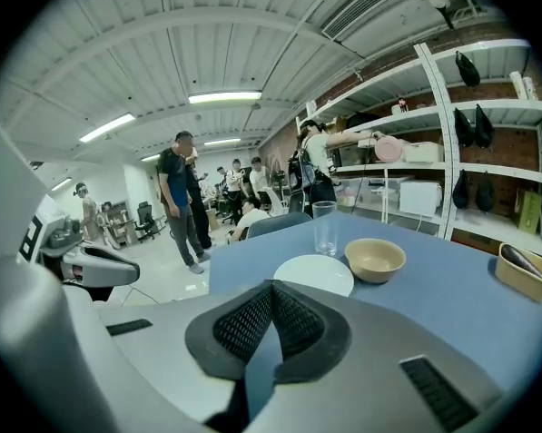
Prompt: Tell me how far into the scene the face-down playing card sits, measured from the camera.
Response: not in the image

